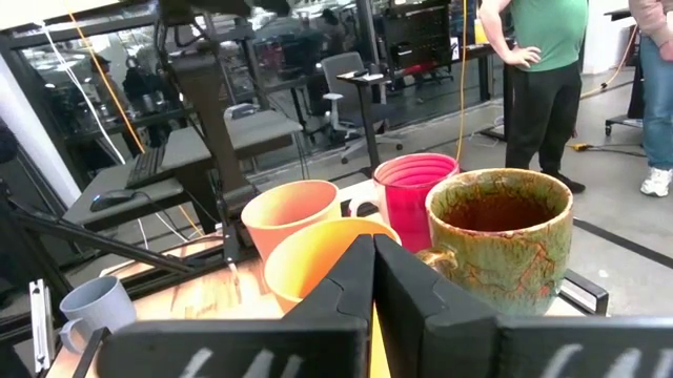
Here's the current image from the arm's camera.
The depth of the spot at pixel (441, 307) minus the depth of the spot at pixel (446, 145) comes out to -358cm.
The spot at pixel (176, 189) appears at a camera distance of 109cm.
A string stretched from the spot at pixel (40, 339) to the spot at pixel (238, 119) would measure 112cm.
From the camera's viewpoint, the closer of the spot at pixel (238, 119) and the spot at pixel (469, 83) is the spot at pixel (238, 119).
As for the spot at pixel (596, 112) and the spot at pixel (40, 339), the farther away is the spot at pixel (596, 112).
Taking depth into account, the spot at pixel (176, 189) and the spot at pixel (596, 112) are 425cm apart.
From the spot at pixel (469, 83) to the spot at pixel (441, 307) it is 503cm.
